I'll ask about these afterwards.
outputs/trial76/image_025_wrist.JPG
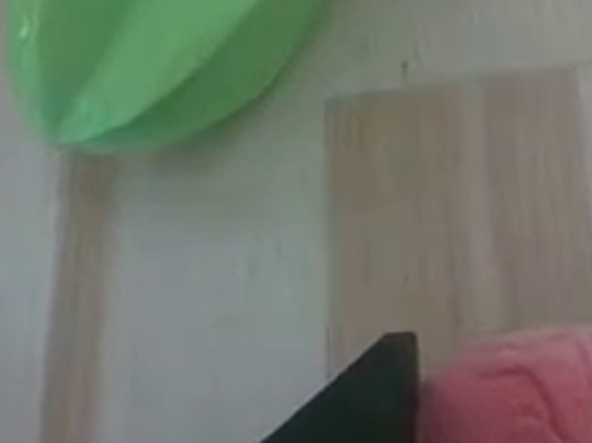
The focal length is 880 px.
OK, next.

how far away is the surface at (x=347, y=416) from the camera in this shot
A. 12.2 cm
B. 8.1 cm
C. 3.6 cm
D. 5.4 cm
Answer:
B. 8.1 cm
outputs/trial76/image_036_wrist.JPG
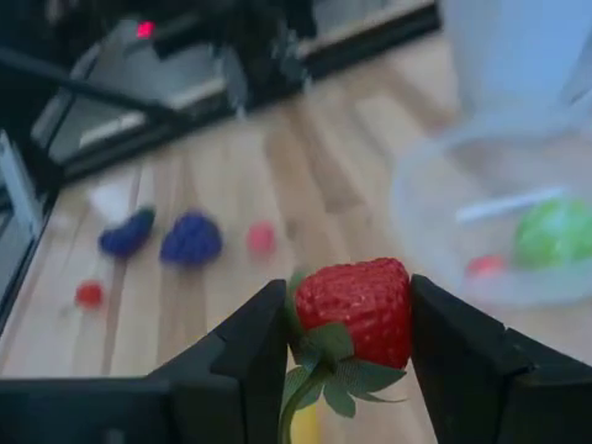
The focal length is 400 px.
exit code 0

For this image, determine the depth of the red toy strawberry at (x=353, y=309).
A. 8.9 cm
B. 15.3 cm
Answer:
A. 8.9 cm
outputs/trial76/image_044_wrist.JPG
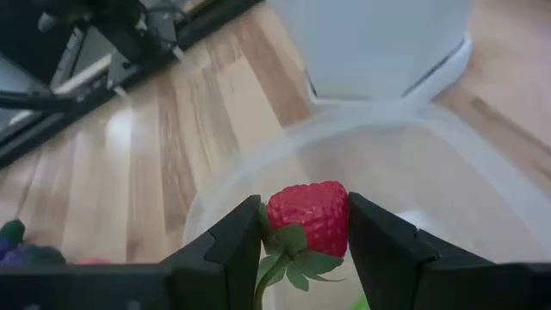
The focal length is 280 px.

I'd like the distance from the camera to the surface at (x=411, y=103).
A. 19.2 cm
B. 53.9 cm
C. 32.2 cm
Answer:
A. 19.2 cm
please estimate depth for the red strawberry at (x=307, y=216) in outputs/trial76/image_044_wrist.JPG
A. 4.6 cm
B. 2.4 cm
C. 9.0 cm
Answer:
C. 9.0 cm
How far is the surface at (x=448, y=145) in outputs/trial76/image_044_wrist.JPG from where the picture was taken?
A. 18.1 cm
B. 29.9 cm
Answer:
A. 18.1 cm
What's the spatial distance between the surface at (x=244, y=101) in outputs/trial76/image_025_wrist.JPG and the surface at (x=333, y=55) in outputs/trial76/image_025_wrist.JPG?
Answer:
1.7 cm.
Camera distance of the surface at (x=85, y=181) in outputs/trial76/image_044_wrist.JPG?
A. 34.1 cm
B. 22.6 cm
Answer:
A. 34.1 cm
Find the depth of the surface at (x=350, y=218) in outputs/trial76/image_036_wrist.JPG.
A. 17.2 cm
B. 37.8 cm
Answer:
B. 37.8 cm
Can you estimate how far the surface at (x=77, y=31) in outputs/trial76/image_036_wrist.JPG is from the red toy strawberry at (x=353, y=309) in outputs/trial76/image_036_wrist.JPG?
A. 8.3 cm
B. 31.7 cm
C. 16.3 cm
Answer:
B. 31.7 cm
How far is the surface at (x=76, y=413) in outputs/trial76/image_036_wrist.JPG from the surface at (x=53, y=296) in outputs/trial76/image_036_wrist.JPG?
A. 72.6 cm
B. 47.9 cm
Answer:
B. 47.9 cm
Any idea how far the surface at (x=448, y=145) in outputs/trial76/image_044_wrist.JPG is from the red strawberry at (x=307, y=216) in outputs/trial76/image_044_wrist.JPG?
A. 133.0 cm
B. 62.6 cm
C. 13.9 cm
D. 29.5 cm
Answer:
C. 13.9 cm
